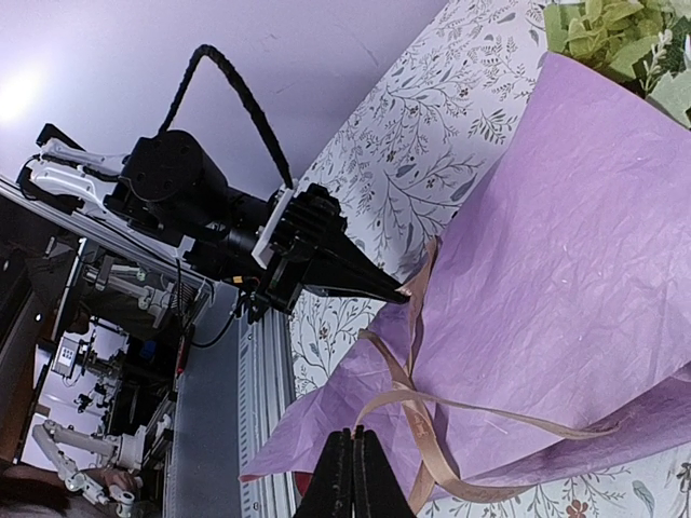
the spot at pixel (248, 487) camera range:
0.40m
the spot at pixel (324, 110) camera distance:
0.71m
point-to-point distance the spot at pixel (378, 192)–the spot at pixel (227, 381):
0.41m
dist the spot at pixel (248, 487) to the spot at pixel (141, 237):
0.65m
